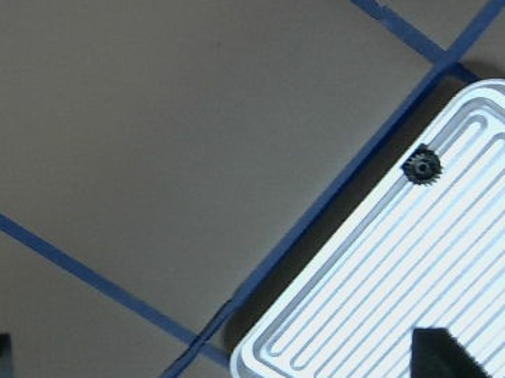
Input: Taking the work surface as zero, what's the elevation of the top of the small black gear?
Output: 1.6 centimetres
